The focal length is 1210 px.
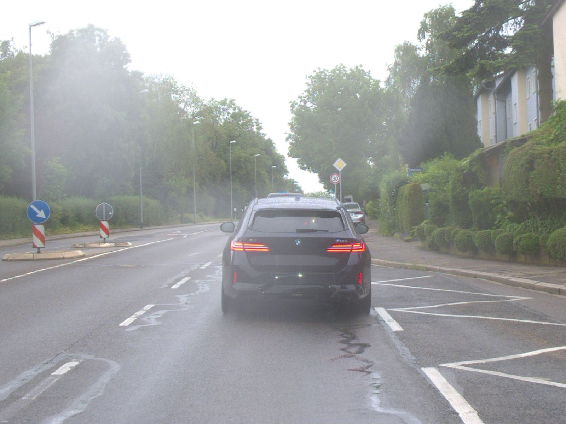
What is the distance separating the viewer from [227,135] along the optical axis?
1409 cm

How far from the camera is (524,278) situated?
21293mm

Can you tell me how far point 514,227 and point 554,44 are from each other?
1534 centimetres

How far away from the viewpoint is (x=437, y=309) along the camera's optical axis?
1660 cm

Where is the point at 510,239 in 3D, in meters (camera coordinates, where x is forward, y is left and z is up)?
(26.17, -4.93, -0.59)

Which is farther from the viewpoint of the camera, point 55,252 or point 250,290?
point 55,252

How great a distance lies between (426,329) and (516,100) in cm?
6767

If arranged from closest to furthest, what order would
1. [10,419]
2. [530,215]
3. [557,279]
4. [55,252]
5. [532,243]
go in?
[10,419] → [557,279] → [532,243] → [530,215] → [55,252]

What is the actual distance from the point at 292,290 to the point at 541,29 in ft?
97.1

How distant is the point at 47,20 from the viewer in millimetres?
57801

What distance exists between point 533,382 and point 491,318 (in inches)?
202

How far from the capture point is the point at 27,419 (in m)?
8.19

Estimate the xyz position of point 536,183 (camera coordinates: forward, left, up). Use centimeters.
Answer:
(2516, -527, 59)

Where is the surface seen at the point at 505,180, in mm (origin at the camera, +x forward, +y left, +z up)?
(29408, -5409, 766)

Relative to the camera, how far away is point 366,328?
46.3 feet

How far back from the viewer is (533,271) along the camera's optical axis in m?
22.7

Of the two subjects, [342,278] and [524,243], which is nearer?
[342,278]

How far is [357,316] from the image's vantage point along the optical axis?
1427 cm

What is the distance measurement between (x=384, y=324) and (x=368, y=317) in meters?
0.22

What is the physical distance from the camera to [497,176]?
2955 cm

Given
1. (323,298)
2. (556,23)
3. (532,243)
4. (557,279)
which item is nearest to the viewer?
(323,298)

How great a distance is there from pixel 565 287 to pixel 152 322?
25.6 ft

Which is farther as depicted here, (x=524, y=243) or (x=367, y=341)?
(x=524, y=243)
